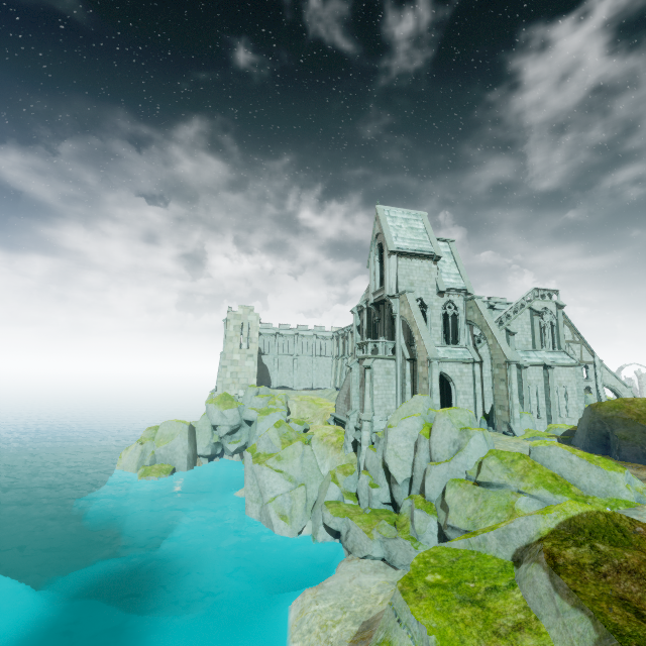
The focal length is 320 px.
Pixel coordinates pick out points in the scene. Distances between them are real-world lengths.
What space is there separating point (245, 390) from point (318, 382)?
65.5 feet

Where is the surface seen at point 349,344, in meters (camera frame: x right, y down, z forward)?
(4.57, 3.71, 55.19)

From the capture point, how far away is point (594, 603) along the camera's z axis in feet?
12.9

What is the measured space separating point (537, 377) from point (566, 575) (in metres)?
32.1

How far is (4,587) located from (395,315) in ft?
103

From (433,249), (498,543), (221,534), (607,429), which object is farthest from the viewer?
(433,249)

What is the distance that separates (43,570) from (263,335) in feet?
136

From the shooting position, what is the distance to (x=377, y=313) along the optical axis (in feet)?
107

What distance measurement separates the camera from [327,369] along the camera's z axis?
6381 centimetres

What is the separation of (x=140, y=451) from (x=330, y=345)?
36714 millimetres

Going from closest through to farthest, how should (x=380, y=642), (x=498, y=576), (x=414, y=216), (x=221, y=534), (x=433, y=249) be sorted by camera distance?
(x=380, y=642), (x=498, y=576), (x=221, y=534), (x=433, y=249), (x=414, y=216)

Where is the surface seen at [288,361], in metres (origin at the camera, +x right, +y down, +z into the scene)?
(-6.72, 7.50, 62.31)

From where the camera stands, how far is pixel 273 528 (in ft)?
80.5

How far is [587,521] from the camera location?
17.2ft

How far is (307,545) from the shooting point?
2352cm

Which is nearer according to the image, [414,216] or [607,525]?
[607,525]

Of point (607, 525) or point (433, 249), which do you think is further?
point (433, 249)

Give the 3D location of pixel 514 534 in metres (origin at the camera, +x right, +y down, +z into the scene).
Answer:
(3.40, 3.75, 5.73)

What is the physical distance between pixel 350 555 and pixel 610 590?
19.6 m

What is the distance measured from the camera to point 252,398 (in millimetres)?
44500

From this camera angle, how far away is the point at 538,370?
31.5 metres

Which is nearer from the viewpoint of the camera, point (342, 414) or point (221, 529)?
point (221, 529)

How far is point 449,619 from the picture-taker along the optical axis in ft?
15.0
